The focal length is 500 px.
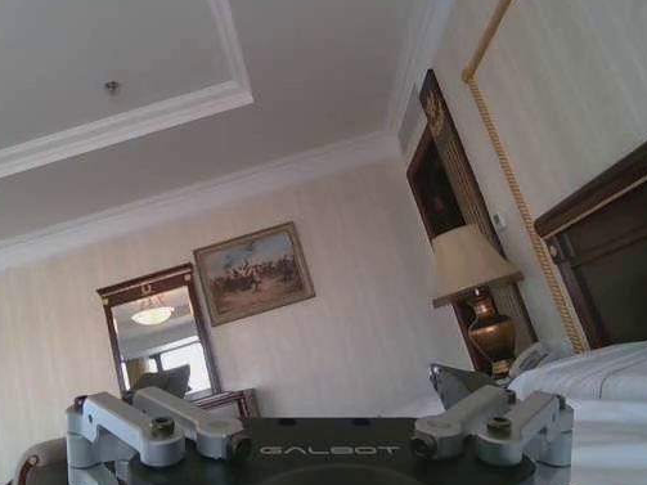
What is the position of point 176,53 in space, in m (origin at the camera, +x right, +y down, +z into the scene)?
(-0.747, -0.964, 2.540)

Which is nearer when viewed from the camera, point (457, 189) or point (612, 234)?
point (612, 234)

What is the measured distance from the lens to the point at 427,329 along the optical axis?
3.549m

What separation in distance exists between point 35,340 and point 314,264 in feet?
6.953

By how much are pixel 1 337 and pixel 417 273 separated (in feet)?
10.087

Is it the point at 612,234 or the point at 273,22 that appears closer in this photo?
the point at 612,234

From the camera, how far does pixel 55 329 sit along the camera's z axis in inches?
139.04

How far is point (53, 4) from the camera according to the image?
2029 millimetres

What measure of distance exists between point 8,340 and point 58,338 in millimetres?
384

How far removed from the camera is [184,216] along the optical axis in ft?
12.317

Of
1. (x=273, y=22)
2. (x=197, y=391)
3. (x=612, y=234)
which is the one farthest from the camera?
(x=197, y=391)

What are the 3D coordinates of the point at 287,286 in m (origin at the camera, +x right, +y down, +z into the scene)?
(-0.262, 0.317, 3.624)

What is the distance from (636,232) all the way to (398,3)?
165.4 centimetres

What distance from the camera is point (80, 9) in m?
2.093

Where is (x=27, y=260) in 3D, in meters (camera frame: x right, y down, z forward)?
(-2.247, 0.136, 3.660)

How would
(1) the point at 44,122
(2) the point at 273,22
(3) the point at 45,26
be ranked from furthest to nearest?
(1) the point at 44,122
(2) the point at 273,22
(3) the point at 45,26

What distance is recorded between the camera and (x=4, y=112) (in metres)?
2.510

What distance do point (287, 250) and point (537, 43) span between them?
7.464 feet

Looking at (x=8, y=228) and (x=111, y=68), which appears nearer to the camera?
(x=111, y=68)

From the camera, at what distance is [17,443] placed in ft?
10.924

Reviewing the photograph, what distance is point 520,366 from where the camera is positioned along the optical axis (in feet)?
6.581

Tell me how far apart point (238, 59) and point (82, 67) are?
0.768 meters

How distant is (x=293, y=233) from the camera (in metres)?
3.722
